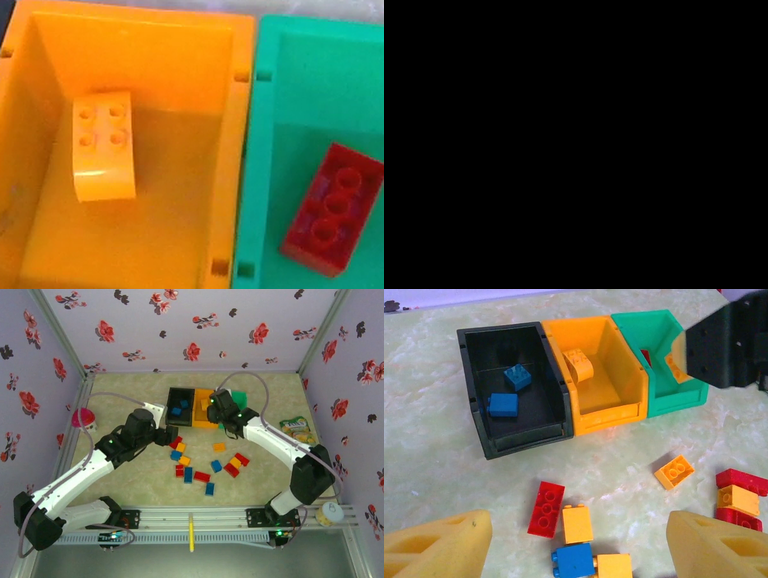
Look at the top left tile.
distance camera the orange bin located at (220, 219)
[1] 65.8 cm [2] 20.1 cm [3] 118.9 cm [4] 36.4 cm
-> [2] 20.1 cm
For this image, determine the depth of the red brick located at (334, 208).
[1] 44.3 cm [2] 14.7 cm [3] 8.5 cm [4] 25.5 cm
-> [4] 25.5 cm
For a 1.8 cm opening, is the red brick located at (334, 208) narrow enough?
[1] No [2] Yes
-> [1] No
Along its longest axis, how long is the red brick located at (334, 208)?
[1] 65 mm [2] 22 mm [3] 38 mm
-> [1] 65 mm
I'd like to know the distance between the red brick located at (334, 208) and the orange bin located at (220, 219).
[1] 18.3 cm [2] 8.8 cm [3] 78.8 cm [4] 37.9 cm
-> [2] 8.8 cm
